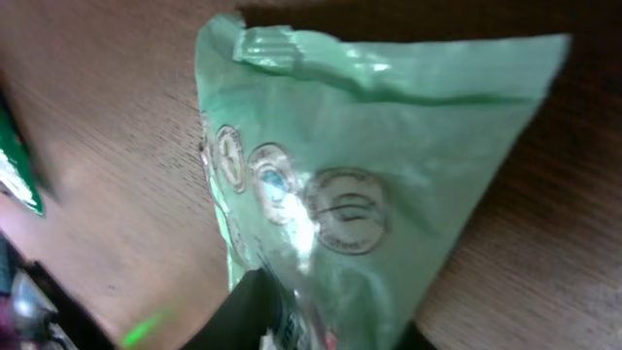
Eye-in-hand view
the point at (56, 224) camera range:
303 millimeters
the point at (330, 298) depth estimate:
72 millimeters
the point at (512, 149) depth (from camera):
63 millimeters
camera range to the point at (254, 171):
80 millimeters
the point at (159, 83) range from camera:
121 millimeters
